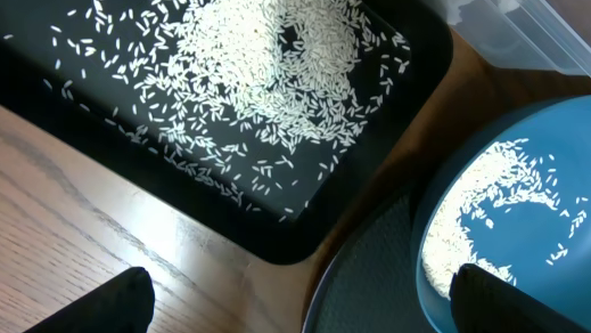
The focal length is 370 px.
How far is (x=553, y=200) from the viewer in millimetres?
288

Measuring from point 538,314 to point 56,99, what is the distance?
28.0cm

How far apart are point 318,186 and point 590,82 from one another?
0.768ft

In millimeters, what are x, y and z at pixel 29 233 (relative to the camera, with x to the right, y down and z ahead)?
(-188, 47, 264)

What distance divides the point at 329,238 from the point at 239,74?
141 millimetres

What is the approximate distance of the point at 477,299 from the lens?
0.083 metres

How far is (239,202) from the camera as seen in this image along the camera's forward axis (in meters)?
0.276

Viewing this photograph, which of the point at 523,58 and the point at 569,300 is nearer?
the point at 523,58

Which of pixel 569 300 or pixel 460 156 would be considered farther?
pixel 569 300

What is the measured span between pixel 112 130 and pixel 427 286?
0.836ft

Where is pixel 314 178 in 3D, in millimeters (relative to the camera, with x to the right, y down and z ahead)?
(15, 9, 278)

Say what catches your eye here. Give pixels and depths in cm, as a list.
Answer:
- black rectangular tray (15, 17): 23.3 cm

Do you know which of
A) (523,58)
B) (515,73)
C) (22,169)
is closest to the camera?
(523,58)

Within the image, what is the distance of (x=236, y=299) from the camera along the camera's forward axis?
0.959ft

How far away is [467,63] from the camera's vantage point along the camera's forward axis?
0.273 meters

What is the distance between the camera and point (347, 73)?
26.3 cm

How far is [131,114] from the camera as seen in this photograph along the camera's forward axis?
25.4 cm

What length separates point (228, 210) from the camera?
10.66 inches
